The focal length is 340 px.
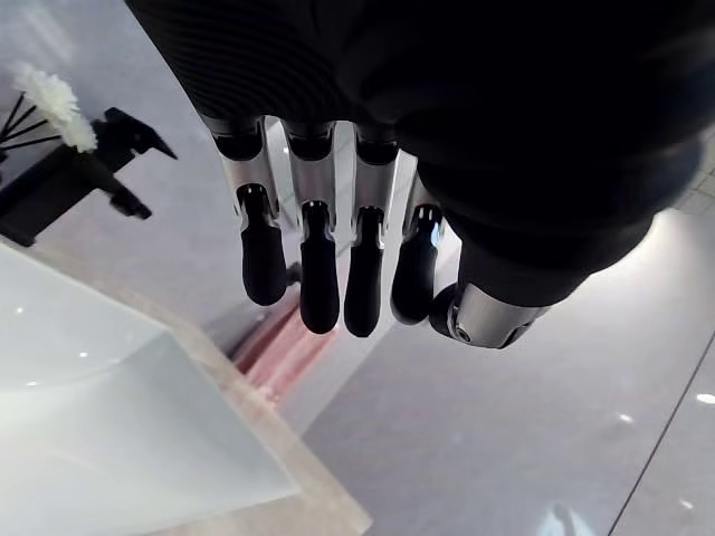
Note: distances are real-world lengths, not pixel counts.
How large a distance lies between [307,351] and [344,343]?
0.14 m

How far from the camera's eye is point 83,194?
0.40m

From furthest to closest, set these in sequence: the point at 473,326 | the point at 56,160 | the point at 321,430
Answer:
the point at 321,430, the point at 56,160, the point at 473,326

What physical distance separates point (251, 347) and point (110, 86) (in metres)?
0.65

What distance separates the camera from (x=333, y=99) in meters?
0.09

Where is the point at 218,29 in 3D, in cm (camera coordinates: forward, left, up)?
(7.1, 3.1, 5.2)

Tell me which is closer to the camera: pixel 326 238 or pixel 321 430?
pixel 326 238

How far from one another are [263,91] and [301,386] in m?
1.06

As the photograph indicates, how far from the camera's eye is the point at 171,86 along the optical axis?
528mm

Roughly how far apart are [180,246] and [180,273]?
0.218 ft

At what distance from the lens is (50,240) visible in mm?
530

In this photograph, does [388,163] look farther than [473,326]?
Yes

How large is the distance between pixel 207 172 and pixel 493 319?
2.245 ft

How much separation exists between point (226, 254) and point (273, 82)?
761mm

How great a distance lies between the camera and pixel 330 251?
0.510 ft

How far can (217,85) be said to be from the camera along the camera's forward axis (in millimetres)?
87

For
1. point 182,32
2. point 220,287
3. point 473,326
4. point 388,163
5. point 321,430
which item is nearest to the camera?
point 182,32

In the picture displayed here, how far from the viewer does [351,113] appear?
0.301 feet

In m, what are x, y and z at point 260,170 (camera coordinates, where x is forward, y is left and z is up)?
(0.128, 0.040, 0.041)

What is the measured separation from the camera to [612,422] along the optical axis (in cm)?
104.3

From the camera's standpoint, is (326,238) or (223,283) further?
(223,283)

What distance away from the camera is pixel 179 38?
0.07 metres

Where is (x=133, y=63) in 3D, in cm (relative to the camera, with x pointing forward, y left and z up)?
(47.3, 32.8, 30.3)
